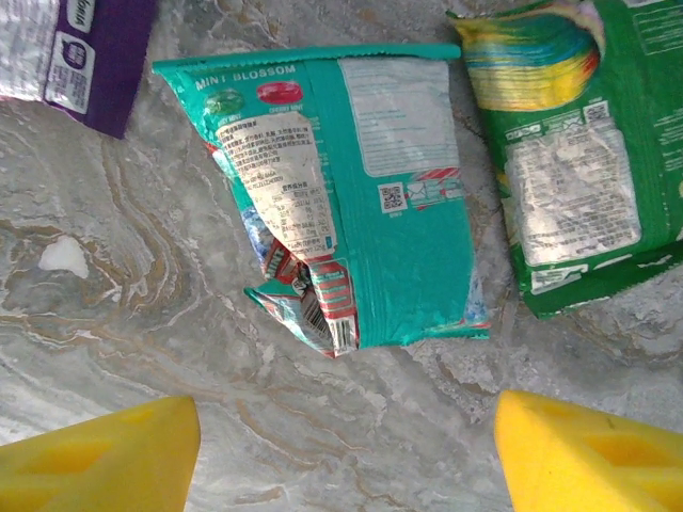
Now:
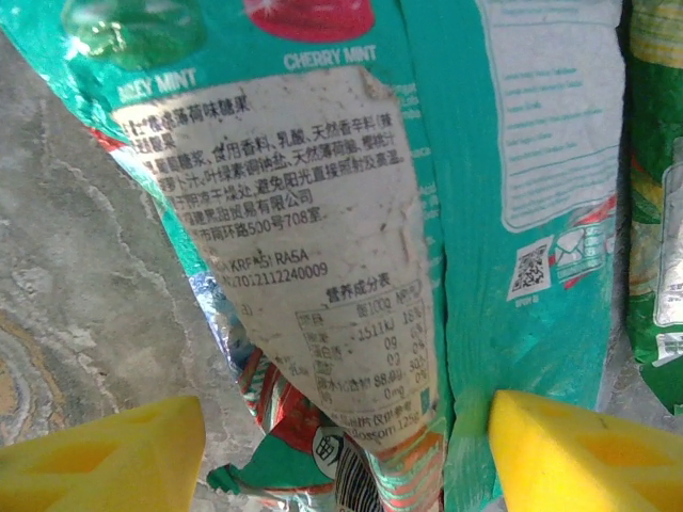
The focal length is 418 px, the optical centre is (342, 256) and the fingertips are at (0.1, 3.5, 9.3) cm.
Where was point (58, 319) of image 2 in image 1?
[184, 234]
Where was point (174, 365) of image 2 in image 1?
[232, 262]
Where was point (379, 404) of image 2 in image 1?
[305, 236]
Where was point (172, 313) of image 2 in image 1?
[233, 235]
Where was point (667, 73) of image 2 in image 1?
[492, 113]
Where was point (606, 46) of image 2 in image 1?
[422, 100]
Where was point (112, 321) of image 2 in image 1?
[206, 237]
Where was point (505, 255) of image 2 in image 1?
[369, 185]
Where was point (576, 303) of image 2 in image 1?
[429, 220]
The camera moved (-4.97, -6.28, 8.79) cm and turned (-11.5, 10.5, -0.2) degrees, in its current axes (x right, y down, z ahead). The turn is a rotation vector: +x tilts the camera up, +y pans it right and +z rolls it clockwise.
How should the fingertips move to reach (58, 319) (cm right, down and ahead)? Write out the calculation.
Match in image 1: (184, 234)
Lens distortion: small
Corrected for the turn = (184, 234) rotated by (11.5, -10.5, 0.2) degrees = (81, 140)
Parallax in y = 140 - 319 = -179 px
Pixels from centre = 140 - 256 = -116 px
Depth = (focal length * move down - pixels from centre * move ahead) / parallax = (418 * (-6.28) - (-116) * 8.79) / (-179) = (-2625.04 - (-1019.64)) / (-179) = -1605.4 / (-179) = 9.0 cm
Right of the camera = (x - centre x) * depth / focal length = (58 - 342) * 9.0 / 418 = -6.1 cm
Down from the camera = (y - centre y) * depth / focal length = (319 - 256) * 9.0 / 418 = 1.4 cm
Offset = (right, down, depth) - fingertips = (-6.1, 1.4, 9.0) - (0.1, 3.5, 9.3) = (-6.2, -2.1, -0.3) cm
Would the fingertips close on that exact spot? no
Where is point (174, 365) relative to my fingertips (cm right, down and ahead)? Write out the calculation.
Match in image 1: (232, 262)
Lens distortion: small
Corrected for the turn = (232, 262) rotated by (11.5, -10.5, 0.2) degrees = (142, 174)
Parallax in y = 174 - 365 = -191 px
Pixels from centre = 174 - 256 = -82 px
Depth = (focal length * move down - pixels from centre * move ahead) / parallax = (418 * (-6.28) - (-82) * 8.79) / (-191) = (-2625.04 - (-720.78)) / (-191) = -1904.26 / (-191) = 10.0 cm
Right of the camera = (x - centre x) * depth / focal length = (174 - 342) * 10.0 / 418 = -4.0 cm
Down from the camera = (y - centre y) * depth / focal length = (365 - 256) * 10.0 / 418 = 2.6 cm
Offset = (right, down, depth) - fingertips = (-4.0, 2.6, 10.0) - (0.1, 3.5, 9.3) = (-4.1, -0.9, 0.7) cm
Would the fingertips close on that exact spot? maybe
